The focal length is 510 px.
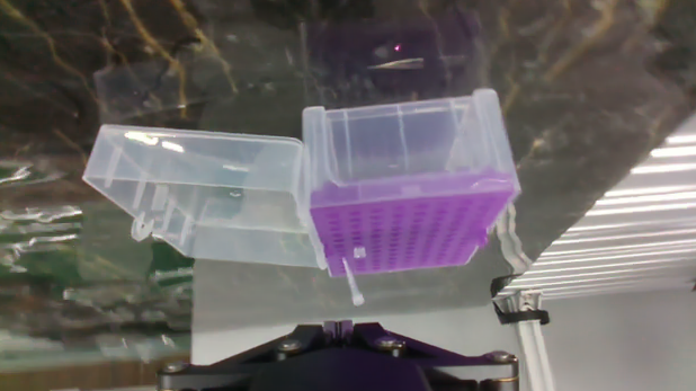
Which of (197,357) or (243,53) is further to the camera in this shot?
(197,357)

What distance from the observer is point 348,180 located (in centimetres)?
19.7

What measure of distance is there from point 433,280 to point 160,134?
1.339 feet

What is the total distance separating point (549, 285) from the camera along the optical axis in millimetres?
662

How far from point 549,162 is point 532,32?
4.95 inches

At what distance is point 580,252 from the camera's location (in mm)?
507

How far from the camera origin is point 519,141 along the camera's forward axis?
257 mm

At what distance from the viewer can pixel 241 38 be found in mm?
167

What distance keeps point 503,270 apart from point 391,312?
243mm

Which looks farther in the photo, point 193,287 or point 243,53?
point 193,287

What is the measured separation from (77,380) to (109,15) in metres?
1.792

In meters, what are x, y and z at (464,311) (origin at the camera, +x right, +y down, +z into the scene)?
(0.182, 0.181, 0.796)

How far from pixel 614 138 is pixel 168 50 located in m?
0.219

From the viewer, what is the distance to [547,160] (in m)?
0.284

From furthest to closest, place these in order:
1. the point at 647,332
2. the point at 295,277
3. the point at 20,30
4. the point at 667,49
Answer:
the point at 647,332 → the point at 295,277 → the point at 667,49 → the point at 20,30

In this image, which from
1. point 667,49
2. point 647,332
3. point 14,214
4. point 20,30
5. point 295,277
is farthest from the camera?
point 647,332

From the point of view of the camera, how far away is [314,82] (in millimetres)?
194

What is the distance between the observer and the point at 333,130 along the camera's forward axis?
0.209 meters

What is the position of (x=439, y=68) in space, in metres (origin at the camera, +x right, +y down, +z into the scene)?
(0.035, -0.048, 0.192)

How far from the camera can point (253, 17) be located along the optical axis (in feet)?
0.520

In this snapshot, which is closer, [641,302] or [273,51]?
[273,51]

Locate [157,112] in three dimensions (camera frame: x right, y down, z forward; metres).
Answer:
(-0.077, -0.033, 0.205)

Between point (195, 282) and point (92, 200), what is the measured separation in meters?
0.207
